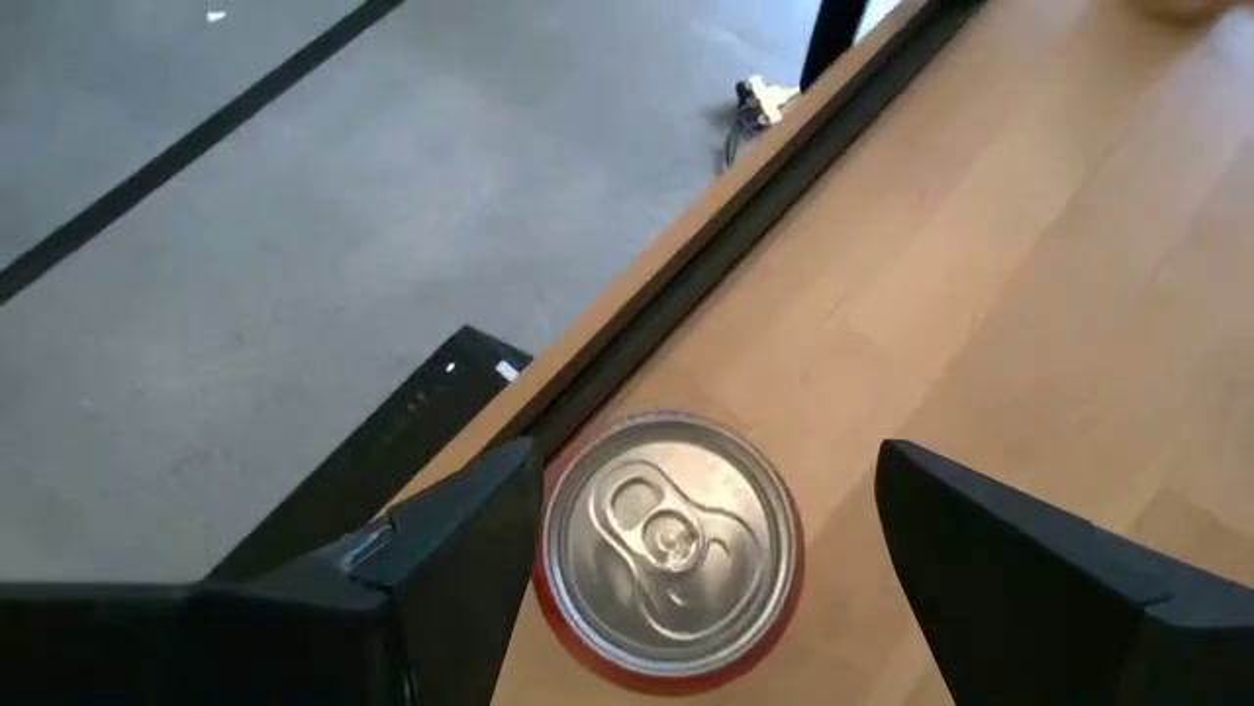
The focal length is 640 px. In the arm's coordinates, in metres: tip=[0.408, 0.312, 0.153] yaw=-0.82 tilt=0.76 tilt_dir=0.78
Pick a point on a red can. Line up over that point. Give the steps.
Red can: pixel (669, 546)
Going straight down, the gripper lands at: (685, 500)
Error right in the image ≈ -0.004 m
Error up in the image ≈ -0.010 m
Image right, in the arm's axes = (cos(yaw), sin(yaw)) = (cos(-0.82), sin(-0.82)) = (0.682, -0.731)
Image up, in the arm's axes = (-sin(yaw), cos(yaw)) = (0.731, 0.682)
Move = error right × image right + error up × image up = -0.004 × (0.682, -0.731) + (-0.010) × (0.731, 0.682) = (-0.010, -0.004) m
Goal = tip + move = (0.408, 0.312) + (-0.010, -0.004) = (0.398, 0.308) m
Distance to move = √((-0.010)² + (-0.004)²) = 0.011 m
Lined up before moving (within 0.02 m)? 0.011 < 0.02, so yes
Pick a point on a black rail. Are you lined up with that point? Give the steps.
Black rail: pixel (786, 177)
Going straight down, the gripper lands at: (685, 500)
Error right in the image ≈ 0.057 m
Error up in the image ≈ 0.165 m
Image right, in the arm's axes = (cos(yaw), sin(yaw)) = (cos(-0.82), sin(-0.82)) = (0.682, -0.731)
Image up, in the arm's axes = (-sin(yaw), cos(yaw)) = (0.731, 0.682)
Move = error right × image right + error up × image up = 0.057 × (0.682, -0.731) + 0.165 × (0.731, 0.682) = (0.159, 0.071) m
Goal = tip + move = (0.408, 0.312) + (0.159, 0.071) = (0.567, 0.383) m
Distance to move = √(0.159² + 0.071²) = 0.174 m
Lined up (within 0.02 m)? 0.174 ≥ 0.02, so no
